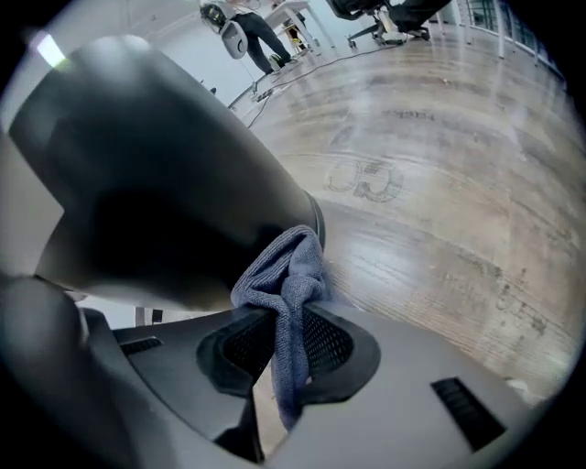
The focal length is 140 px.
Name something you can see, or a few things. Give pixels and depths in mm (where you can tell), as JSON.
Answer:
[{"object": "grey cloth", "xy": [286, 269], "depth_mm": 106}, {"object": "trash bin", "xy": [165, 182]}]

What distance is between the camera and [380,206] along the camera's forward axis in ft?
0.50

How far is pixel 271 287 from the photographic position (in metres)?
0.10

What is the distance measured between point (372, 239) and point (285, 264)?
108 millimetres

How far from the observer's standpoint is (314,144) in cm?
26.1

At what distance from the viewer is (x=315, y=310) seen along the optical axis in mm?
86

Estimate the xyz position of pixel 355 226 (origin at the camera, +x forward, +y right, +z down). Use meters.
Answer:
(0.163, 0.080, -0.007)

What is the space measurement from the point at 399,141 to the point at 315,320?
262mm

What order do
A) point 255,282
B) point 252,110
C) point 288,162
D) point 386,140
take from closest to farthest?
point 255,282 → point 386,140 → point 288,162 → point 252,110

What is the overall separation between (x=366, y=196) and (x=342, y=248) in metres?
0.08

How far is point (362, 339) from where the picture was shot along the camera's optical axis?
47mm

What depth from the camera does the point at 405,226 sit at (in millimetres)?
130

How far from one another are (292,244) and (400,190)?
6.02 inches

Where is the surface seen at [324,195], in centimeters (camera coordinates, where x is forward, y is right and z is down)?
(20.4, 5.1, -5.6)

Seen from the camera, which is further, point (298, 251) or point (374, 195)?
point (374, 195)

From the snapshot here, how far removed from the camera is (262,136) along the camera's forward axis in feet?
1.45

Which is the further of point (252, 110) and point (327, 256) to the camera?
point (252, 110)

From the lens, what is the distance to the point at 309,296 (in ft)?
0.33
